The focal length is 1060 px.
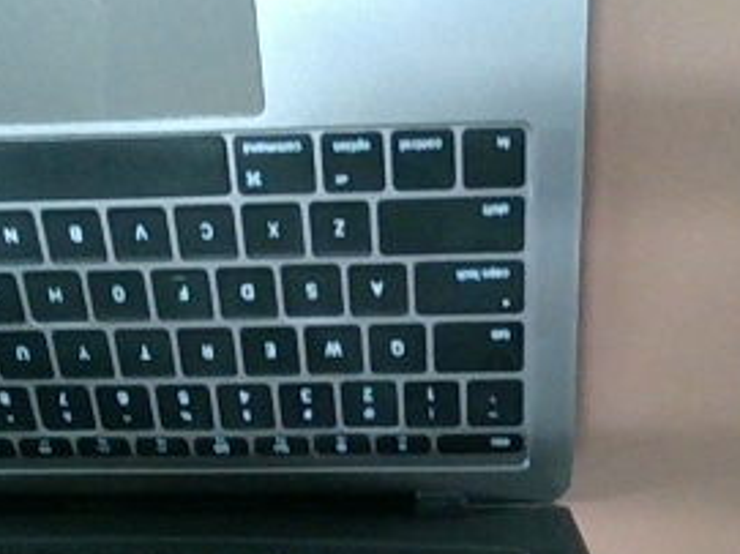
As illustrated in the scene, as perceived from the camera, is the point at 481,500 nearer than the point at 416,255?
No

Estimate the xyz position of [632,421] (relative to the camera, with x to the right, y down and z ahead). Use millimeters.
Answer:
(81, 45, 321)

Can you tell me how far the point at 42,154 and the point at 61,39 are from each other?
32 millimetres

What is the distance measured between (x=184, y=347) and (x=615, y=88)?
14.3 cm

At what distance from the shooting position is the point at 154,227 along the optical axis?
0.305 metres

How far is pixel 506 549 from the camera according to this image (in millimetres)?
283

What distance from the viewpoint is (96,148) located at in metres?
0.298

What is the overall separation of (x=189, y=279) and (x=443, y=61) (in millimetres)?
94

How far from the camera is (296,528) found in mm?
314

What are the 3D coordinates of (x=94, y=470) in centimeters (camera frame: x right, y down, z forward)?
(-8.7, 6.2, 33.6)

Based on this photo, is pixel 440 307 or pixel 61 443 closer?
pixel 440 307

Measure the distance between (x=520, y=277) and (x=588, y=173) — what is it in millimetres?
34

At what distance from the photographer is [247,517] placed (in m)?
0.330

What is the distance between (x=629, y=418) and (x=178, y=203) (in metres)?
0.148

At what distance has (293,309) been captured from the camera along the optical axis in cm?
31.0

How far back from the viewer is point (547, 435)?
0.318m

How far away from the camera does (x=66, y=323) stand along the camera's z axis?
31.9cm

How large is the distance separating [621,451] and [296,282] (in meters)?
0.114

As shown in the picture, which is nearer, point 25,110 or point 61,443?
point 25,110

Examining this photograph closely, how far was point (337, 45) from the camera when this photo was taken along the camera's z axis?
28.3cm

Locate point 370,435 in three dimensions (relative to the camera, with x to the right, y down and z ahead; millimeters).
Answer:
(0, 49, 323)
